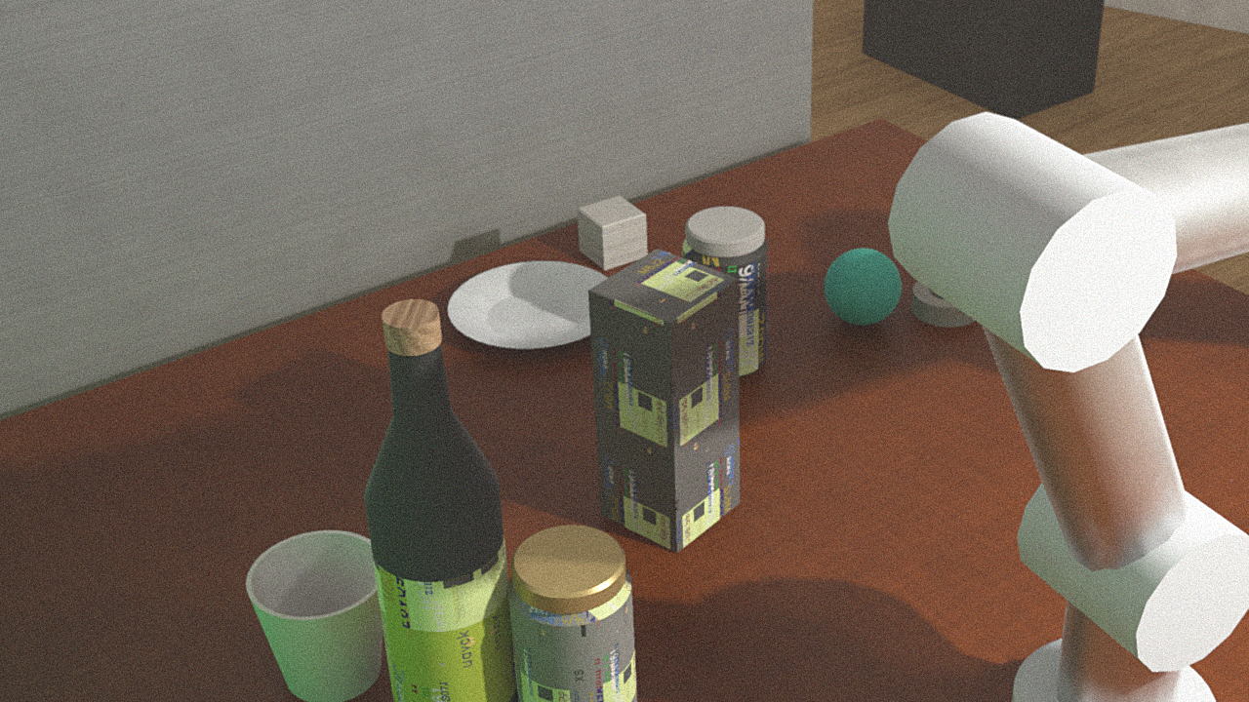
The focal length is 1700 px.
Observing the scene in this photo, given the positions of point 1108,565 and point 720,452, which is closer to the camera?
point 1108,565

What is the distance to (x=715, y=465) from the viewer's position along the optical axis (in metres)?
1.198

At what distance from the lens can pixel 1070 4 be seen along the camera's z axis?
139.40 inches

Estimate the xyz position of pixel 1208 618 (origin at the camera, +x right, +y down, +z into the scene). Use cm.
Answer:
(31.9, 14.6, 93.0)

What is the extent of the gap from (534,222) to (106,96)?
47.9 centimetres

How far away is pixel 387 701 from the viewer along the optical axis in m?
1.081

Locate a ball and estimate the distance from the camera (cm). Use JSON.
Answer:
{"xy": [863, 287], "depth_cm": 140.7}

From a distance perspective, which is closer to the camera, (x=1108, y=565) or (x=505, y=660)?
(x=1108, y=565)

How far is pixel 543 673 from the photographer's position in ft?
3.208

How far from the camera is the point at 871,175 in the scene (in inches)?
66.57

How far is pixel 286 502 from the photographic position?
4.151 ft

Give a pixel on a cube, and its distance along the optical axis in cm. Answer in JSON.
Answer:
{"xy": [612, 232], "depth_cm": 152.9}

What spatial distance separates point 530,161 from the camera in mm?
1730

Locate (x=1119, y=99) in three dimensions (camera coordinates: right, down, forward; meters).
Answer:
(1.067, -0.542, 3.672)

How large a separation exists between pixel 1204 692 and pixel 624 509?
40.9cm

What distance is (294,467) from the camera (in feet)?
4.275

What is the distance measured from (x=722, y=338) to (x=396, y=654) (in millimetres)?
316

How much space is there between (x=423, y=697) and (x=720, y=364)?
31.3 cm
